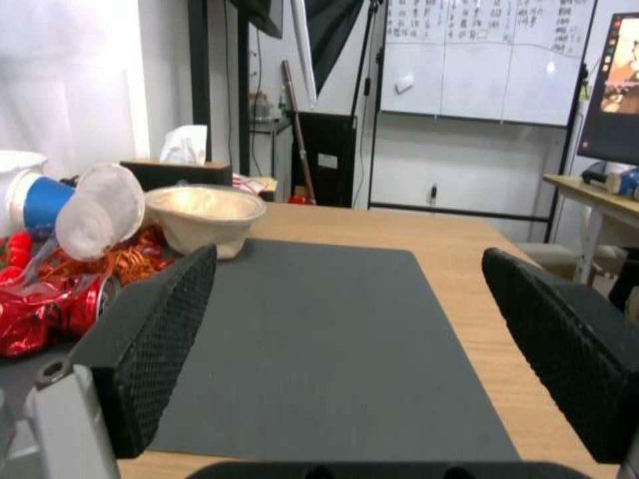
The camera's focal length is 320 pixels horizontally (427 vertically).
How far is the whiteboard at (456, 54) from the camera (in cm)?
238.4
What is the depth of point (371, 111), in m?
2.826
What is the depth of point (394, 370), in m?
0.350
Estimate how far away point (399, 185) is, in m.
3.048
